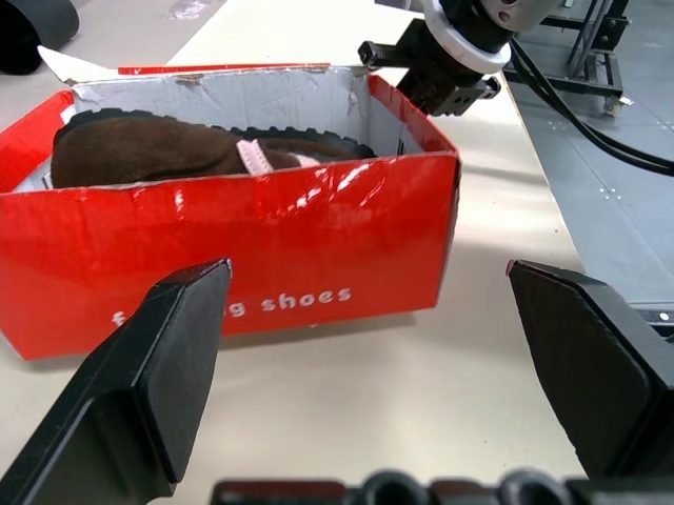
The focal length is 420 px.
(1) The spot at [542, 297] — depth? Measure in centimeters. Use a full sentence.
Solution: Seen from the camera, the spot at [542, 297] lies at a depth of 8.7 cm.
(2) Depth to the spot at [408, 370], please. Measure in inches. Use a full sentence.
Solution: Along the camera's viewing axis, the spot at [408, 370] is 7.4 in out.
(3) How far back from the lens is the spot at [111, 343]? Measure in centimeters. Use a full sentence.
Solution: From the lens, the spot at [111, 343] is about 6.4 cm away.
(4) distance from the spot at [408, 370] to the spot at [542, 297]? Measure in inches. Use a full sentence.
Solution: Going straight from the spot at [408, 370] to the spot at [542, 297] covers 4.4 in.
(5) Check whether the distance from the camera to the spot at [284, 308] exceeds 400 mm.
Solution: No
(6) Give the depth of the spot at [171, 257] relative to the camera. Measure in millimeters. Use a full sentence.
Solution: The distance from the camera to the spot at [171, 257] is 151 mm.
